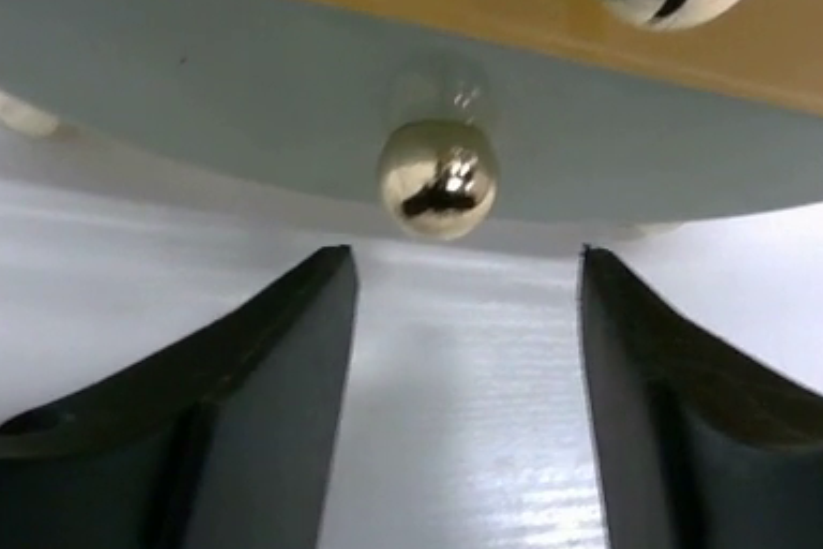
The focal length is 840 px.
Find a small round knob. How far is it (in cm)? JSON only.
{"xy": [438, 166], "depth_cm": 15.4}
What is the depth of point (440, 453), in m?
0.20
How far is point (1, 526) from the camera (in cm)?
4.9
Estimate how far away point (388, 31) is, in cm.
12.8
